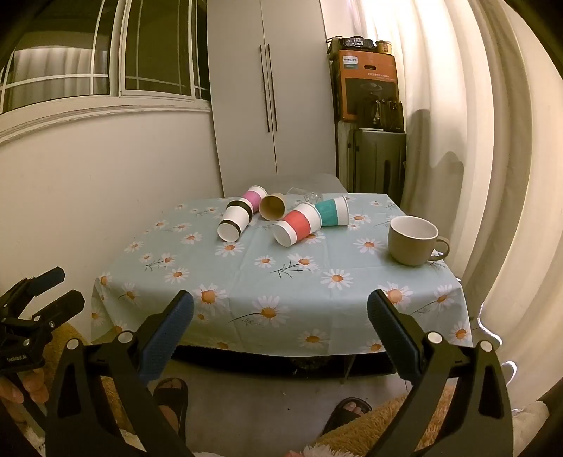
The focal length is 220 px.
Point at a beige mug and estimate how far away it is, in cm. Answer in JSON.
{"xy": [413, 238], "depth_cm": 31.3}
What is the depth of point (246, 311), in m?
0.333
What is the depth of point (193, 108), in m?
1.324
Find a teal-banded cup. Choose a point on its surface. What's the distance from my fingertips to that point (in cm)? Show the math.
Where the fingertips would meet: pixel (281, 293), depth ≈ 12.9 cm
Teal-banded cup: pixel (335, 213), depth ≈ 48.5 cm
Forward = object depth − fingertip depth = 48.5 − 12.9 = 35.6 cm
Right of the fingertips ≈ 12.7 cm
Down from the fingertips ≈ -8.2 cm
Distance = √(forward² + right² + down²) = √(35.6² + 12.7² + (-8.2)²) = 38.7 cm
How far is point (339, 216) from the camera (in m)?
0.485
